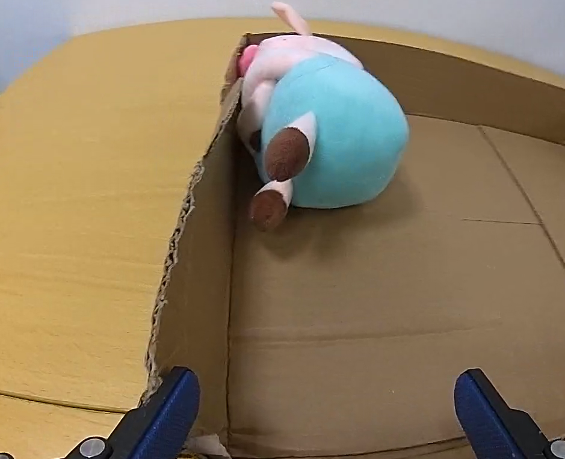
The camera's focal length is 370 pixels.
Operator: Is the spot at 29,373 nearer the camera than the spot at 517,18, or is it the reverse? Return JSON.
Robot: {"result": "spot at 29,373"}
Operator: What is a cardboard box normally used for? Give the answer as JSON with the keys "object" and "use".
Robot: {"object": "cardboard box", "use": "holding, storing or carrying things"}
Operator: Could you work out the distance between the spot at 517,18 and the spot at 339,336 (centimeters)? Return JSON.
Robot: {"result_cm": 91.7}
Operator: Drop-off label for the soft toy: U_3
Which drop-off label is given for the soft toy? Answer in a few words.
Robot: U_3
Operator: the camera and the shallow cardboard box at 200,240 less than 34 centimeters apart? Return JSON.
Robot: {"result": true}
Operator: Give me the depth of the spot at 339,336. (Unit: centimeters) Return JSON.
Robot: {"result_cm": 18.6}
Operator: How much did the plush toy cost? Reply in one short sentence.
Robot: The photo doesn't show what the plush toy cost, so I can't tell.
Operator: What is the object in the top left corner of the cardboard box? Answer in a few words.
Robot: A plush toy
